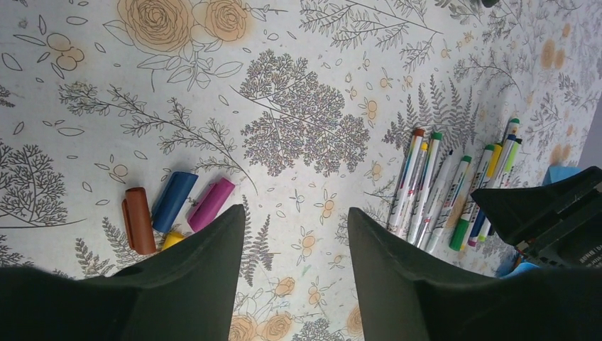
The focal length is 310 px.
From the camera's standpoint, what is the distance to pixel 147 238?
0.187 m

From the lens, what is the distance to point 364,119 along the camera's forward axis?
27.1 cm

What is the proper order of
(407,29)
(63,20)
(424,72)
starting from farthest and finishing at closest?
(424,72) → (407,29) → (63,20)

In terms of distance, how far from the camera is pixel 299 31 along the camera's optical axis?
0.724 ft

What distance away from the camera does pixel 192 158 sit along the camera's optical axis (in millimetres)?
201

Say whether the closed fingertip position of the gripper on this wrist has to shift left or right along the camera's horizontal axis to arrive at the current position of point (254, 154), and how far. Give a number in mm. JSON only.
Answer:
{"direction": "left", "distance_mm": 33}

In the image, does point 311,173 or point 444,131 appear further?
point 444,131

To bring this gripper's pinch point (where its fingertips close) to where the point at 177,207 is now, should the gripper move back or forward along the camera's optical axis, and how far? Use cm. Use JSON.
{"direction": "forward", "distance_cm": 4.4}

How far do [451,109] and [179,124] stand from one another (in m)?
0.281

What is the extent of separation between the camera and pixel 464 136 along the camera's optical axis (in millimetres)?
357

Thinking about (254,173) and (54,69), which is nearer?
(54,69)

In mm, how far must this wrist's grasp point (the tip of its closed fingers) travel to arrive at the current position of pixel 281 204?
96

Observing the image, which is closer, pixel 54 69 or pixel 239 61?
pixel 54 69

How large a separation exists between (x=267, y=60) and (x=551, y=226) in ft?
0.952

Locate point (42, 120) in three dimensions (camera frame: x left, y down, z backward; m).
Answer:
(0.136, -0.028, -0.157)

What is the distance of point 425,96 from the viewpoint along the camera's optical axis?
307mm

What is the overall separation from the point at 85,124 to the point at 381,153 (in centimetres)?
23.1

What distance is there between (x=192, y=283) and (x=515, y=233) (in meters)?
0.328

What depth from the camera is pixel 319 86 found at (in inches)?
9.43

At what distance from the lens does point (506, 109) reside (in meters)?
0.393

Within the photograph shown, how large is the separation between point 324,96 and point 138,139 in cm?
13.7

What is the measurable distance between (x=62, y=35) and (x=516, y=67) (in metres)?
0.463

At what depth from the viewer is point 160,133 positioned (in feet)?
0.615

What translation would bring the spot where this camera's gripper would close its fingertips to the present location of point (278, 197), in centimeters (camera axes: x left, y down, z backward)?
(1.7, 0.0, -9.3)

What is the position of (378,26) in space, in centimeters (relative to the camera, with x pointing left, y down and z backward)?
(-6.4, -12.5, -25.7)

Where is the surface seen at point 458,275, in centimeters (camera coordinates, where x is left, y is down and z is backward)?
(-3.5, 2.3, -6.8)

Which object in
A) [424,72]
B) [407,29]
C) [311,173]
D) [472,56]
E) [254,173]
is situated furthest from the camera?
[472,56]
